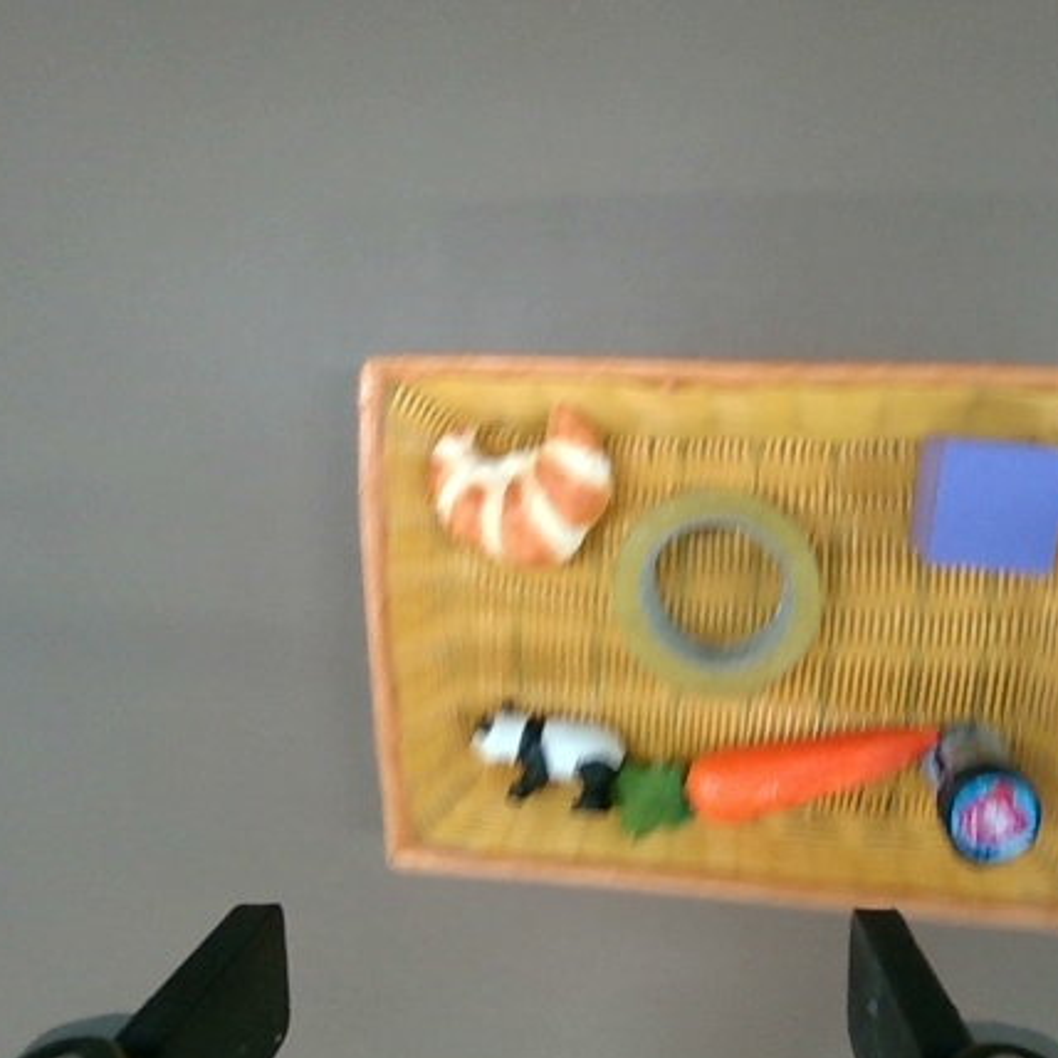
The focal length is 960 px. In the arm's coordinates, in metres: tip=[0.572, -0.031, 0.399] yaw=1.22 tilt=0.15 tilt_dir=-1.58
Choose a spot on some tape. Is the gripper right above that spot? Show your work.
Tape: at (700, 666)
Going straight down, the gripper lands at: (710, 614)
Gap right in the image ≈ -0.004 m
Gap up in the image ≈ -0.025 m
Image right, in the arm's axes = (cos(yaw), sin(yaw)) = (cos(1.22), sin(1.22)) = (0.344, 0.939)
Image up, in the arm's axes = (-sin(yaw), cos(yaw)) = (-0.939, 0.344)
Move = gap right × image right + gap up × image up = -0.004 × (0.344, 0.939) + (-0.025) × (-0.939, 0.344) = (0.022, -0.012) m
Goal = tip + move = (0.572, -0.031) + (0.022, -0.012) = (0.594, -0.043) m
Length of the move = √(0.022² + (-0.012)²) = 0.025 m
Lined up (within 0.02 m)? 0.025 ≥ 0.02, so no
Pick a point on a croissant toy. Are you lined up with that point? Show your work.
Croissant toy: at (525, 507)
Going straight down, the gripper lands at: (710, 614)
Gap right in the image ≈ -0.095 m
Gap up in the image ≈ 0.065 m
Image right, in the arm's axes = (cos(yaw), sin(yaw)) = (cos(1.22), sin(1.22)) = (0.344, 0.939)
Image up, in the arm's axes = (-sin(yaw), cos(yaw)) = (-0.939, 0.344)
Move = gap right × image right + gap up × image up = -0.095 × (0.344, 0.939) + 0.065 × (-0.939, 0.344) = (-0.094, -0.067) m
Goal = tip + move = (0.572, -0.031) + (-0.094, -0.067) = (0.478, -0.098) m
Length of the move = √((-0.094)² + (-0.067)²) = 0.115 m
Lined up (within 0.02 m)? 0.115 ≥ 0.02, so no
